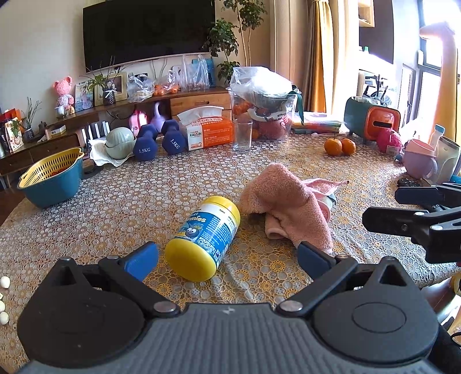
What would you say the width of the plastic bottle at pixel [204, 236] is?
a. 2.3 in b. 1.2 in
a
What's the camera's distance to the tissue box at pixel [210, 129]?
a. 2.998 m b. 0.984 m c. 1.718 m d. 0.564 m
d
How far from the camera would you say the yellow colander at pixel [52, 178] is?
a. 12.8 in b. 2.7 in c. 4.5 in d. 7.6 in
a
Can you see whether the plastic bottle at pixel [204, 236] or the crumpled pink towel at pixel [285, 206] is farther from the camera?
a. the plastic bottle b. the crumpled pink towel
b
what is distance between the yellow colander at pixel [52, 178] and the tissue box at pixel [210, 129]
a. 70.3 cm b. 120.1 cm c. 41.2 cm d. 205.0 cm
c
